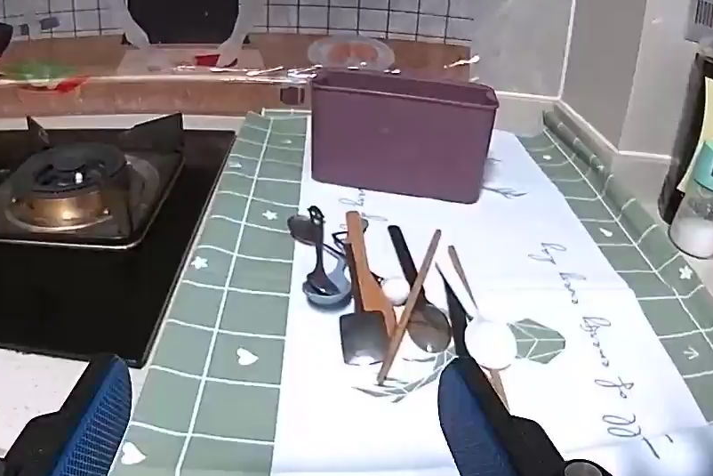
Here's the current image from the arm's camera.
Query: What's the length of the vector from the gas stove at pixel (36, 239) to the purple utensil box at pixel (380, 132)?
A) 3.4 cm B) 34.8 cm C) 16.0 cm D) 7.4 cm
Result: B) 34.8 cm
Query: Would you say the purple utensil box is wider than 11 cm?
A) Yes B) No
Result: A) Yes
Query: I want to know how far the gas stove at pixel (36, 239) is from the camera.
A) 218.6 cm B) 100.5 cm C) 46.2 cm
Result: C) 46.2 cm
